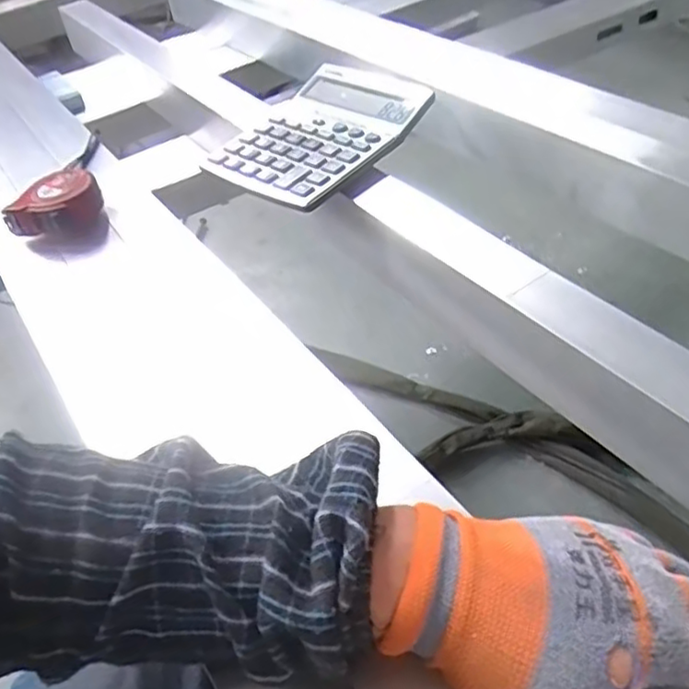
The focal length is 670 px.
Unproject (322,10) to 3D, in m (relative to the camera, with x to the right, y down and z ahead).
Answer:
(-0.037, -0.573, 1.143)

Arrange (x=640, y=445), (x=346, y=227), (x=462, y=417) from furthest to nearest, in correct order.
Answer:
(x=346, y=227), (x=462, y=417), (x=640, y=445)

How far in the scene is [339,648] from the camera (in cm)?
25.7

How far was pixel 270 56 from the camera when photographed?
42.21 inches

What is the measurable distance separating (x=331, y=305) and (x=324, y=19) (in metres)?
0.66

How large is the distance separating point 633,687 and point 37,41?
2.18m

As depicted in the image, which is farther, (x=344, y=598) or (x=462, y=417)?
(x=462, y=417)

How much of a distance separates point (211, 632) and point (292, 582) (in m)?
0.05

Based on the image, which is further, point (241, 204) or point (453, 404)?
point (241, 204)

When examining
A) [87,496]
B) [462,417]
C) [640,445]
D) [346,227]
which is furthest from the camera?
[346,227]

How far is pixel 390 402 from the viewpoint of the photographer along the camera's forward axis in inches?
50.74

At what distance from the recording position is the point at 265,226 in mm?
1653

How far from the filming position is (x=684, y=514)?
1.03 metres

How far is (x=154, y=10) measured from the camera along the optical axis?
2.34 metres

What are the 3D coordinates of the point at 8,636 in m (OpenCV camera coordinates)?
(-0.137, 0.119, 0.272)

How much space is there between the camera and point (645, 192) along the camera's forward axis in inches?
22.49

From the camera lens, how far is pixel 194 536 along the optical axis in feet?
0.88

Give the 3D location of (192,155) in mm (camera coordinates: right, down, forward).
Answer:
(-188, -234, 824)

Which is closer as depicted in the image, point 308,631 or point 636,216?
point 308,631

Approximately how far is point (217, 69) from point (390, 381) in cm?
64.0

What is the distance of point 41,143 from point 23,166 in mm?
63

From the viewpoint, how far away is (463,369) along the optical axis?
4.339 ft

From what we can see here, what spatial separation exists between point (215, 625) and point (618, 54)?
1142mm
